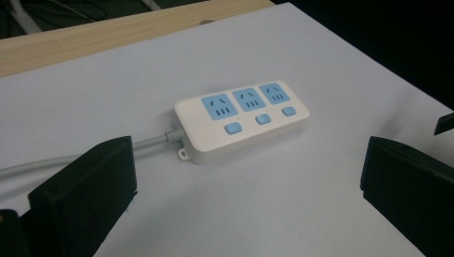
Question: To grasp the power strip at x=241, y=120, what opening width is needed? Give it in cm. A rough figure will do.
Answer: I'd put it at 7 centimetres.

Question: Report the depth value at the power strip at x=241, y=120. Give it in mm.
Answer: Around 264 millimetres.

